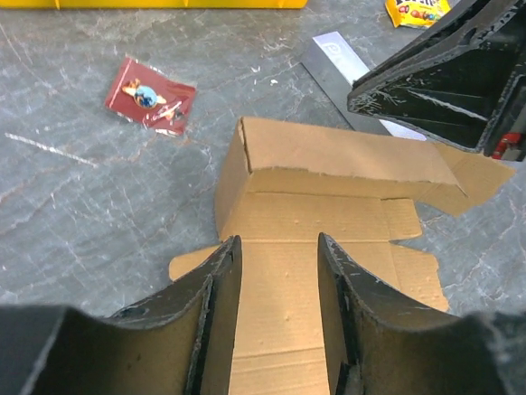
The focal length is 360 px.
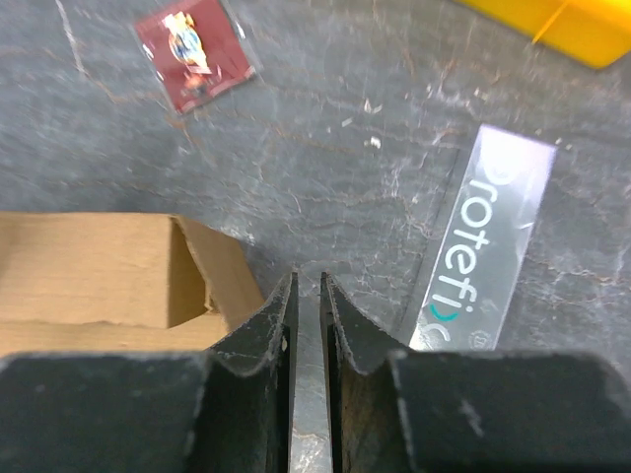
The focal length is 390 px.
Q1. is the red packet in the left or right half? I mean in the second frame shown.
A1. left

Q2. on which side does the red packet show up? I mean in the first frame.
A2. left

